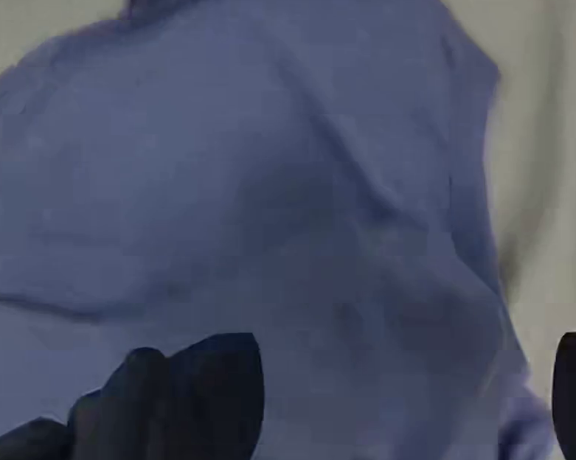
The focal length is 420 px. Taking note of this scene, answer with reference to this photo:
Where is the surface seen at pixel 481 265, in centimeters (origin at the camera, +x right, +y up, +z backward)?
(9.4, -2.0, -19.2)

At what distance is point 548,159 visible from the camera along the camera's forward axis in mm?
188

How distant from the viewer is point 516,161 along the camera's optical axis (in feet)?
0.64

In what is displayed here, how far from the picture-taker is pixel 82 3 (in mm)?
425

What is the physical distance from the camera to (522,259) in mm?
179

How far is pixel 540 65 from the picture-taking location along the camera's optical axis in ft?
0.68

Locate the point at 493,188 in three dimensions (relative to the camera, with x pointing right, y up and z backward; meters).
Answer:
(0.107, 0.020, -0.200)

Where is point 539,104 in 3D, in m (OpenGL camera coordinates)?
(0.141, 0.070, -0.199)

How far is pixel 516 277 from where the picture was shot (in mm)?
178

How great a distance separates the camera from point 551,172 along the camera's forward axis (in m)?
0.18

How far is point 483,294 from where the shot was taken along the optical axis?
7.33 inches

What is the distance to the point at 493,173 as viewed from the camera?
0.20 m
